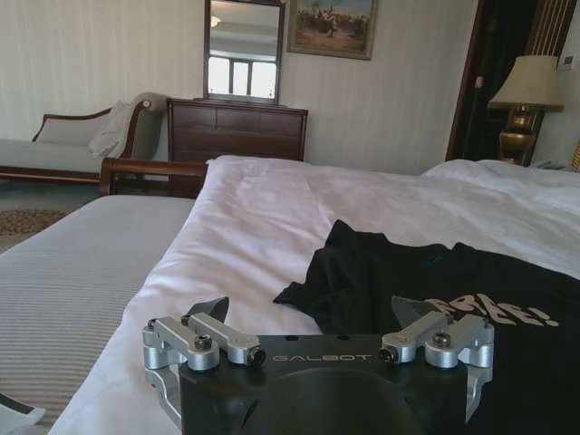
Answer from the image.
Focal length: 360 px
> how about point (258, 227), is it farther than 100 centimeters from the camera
no
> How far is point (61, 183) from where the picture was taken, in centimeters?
279.9 centimeters
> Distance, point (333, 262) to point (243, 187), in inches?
24.7 inches
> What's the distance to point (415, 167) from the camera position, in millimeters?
3712 millimeters
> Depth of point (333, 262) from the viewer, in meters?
0.497 meters
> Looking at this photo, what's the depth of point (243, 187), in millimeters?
1068 millimeters
